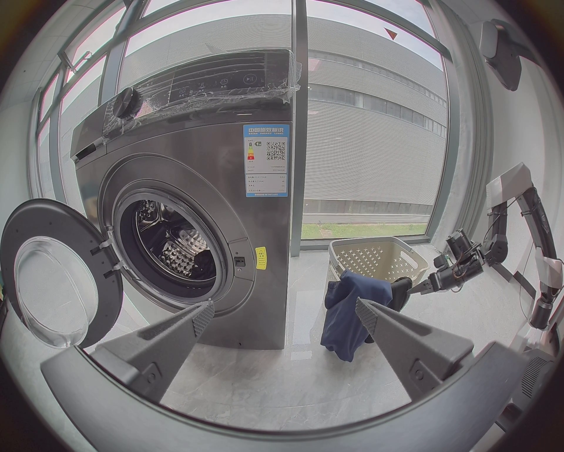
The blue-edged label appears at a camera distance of 201mm.
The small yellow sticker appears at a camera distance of 280mm.
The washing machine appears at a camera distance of 208mm.
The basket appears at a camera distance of 660mm.
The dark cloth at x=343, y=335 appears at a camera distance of 386mm.
